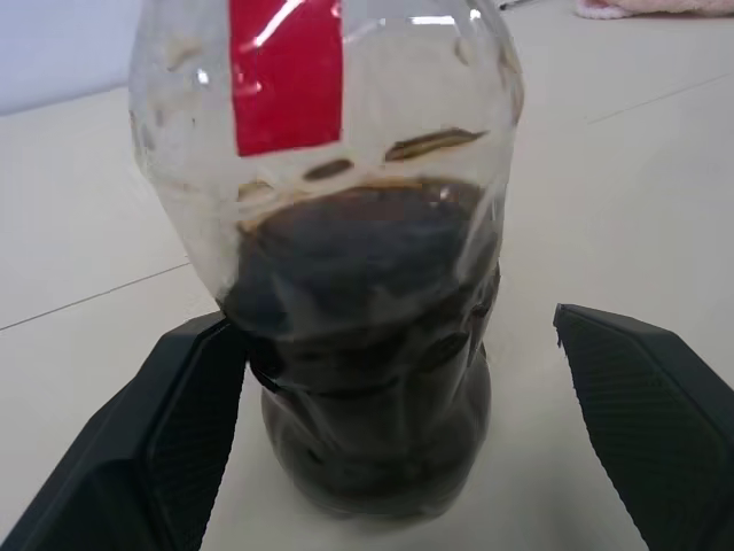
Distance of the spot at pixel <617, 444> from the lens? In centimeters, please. ~7.8 cm.
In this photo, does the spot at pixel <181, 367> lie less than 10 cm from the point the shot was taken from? Yes.
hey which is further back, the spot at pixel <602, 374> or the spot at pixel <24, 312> The spot at pixel <24, 312>.
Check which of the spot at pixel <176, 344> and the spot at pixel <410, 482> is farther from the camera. The spot at pixel <410, 482>.
